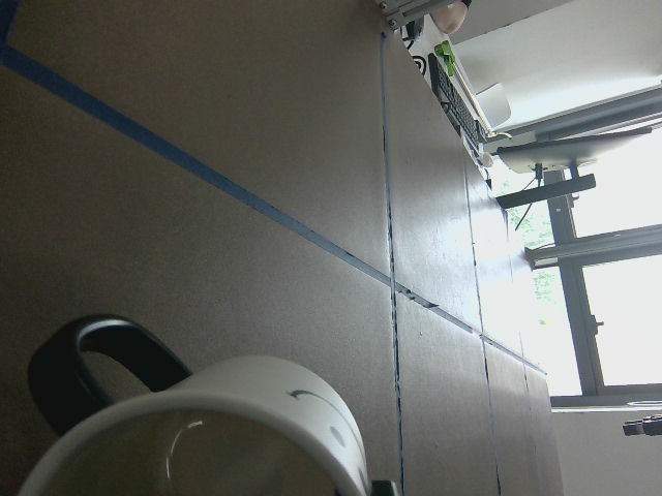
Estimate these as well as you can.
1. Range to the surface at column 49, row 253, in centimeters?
19.4 cm
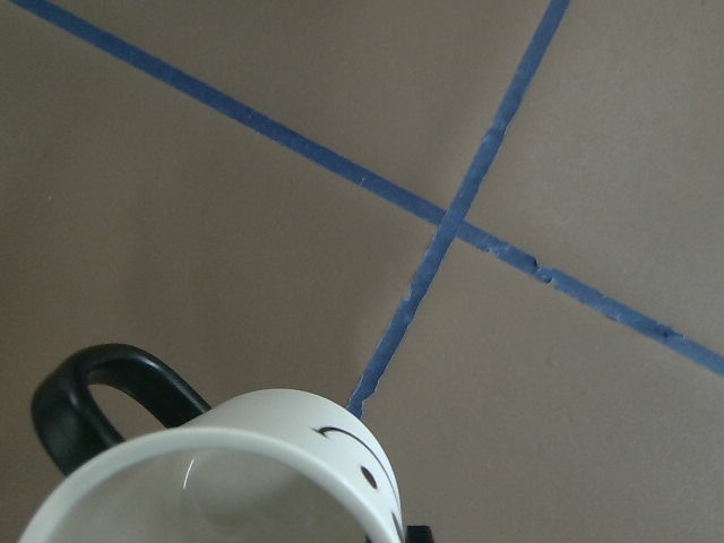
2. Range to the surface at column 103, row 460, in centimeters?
11.3 cm
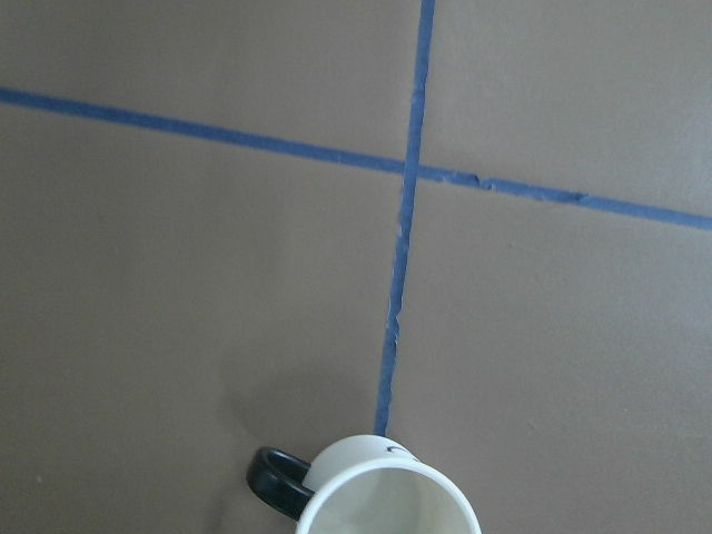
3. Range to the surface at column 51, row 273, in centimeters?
32.5 cm
